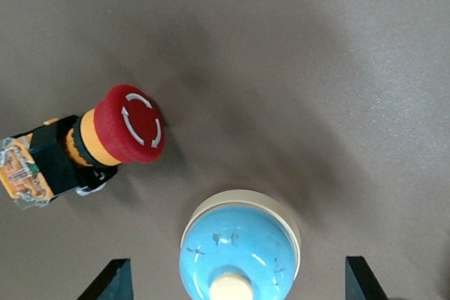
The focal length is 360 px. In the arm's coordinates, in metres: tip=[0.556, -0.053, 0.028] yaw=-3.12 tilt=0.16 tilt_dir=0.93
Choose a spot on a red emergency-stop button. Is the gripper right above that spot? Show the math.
Red emergency-stop button: pixel (127, 120)
Going straight down, the gripper lands at: (238, 263)
Offset right in the image ≈ -0.049 m
Offset up in the image ≈ 0.064 m
Image right, in the arm's axes = (cos(yaw), sin(yaw)) = (cos(-3.12), sin(-3.12)) = (-1.000, -0.022)
Image up, in the arm's axes = (-sin(yaw), cos(yaw)) = (0.022, -1.000)
Move = offset right × image right + offset up × image up = -0.049 × (-1.000, -0.022) + 0.064 × (0.022, -1.000) = (0.050, -0.063) m
New position = tip + move = (0.556, -0.053) + (0.050, -0.063) = (0.606, -0.116) m
Length of the move = √(0.050² + (-0.063)²) = 0.080 m
Lined up (within 0.02 m)? 0.080 ≥ 0.02, so no
